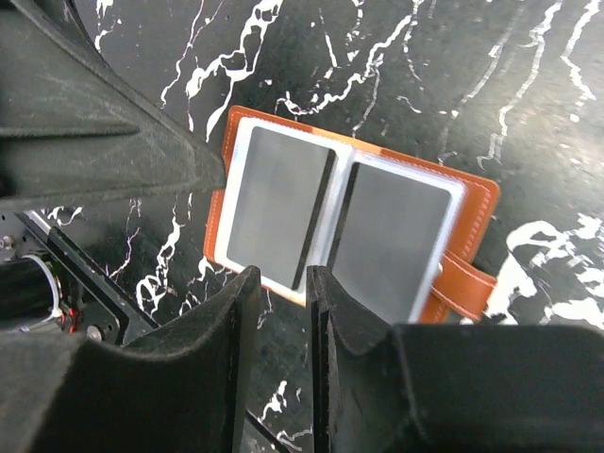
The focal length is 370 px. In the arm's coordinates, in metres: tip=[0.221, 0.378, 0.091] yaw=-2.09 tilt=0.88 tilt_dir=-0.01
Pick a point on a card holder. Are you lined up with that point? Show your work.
Card holder: at (462, 288)
Going straight down, the gripper lands at: (341, 247)
Error right in the picture ≈ 0.062 m
Error up in the picture ≈ -0.010 m
Picture right, in the arm's axes = (cos(yaw), sin(yaw)) = (cos(-2.09), sin(-2.09)) = (-0.496, -0.868)
Picture up, in the arm's axes = (-sin(yaw), cos(yaw)) = (0.868, -0.496)
Move = error right * picture right + error up * picture up = 0.062 * (-0.496, -0.868) + (-0.010) * (0.868, -0.496) = (-0.039, -0.049) m
Target = tip + move = (0.221, 0.378) + (-0.039, -0.049) = (0.182, 0.329) m
Distance to move = sqrt((-0.039)^2 + (-0.049)^2) = 0.063 m
Lined up (within 0.02 m)? 0.063 >= 0.02, so no
